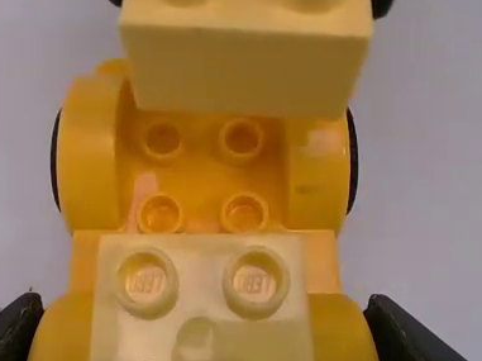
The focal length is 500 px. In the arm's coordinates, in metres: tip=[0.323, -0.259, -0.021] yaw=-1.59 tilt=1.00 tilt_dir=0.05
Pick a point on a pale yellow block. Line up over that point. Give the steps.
Pale yellow block: pixel (246, 19)
Going straight down, the gripper lands at: (199, 323)
Error right in the picture: about 0.011 m
Error up in the picture: about 0.026 m
Picture right, in the arm's axes = (cos(yaw), sin(yaw)) = (cos(-1.59), sin(-1.59)) = (-0.019, -1.000)
Picture up, in the arm's axes = (-sin(yaw), cos(yaw)) = (1.000, -0.019)
Move = error right * picture right + error up * picture up = 0.011 * (-0.019, -1.000) + 0.026 * (1.000, -0.019) = (0.026, -0.011) m
Goal = tip + move = (0.323, -0.259) + (0.026, -0.011) = (0.349, -0.270) m
Distance to move = sqrt(0.026^2 + (-0.011)^2) = 0.028 m
Lined up before the move (within 0.02 m)? 0.028 >= 0.02, so no
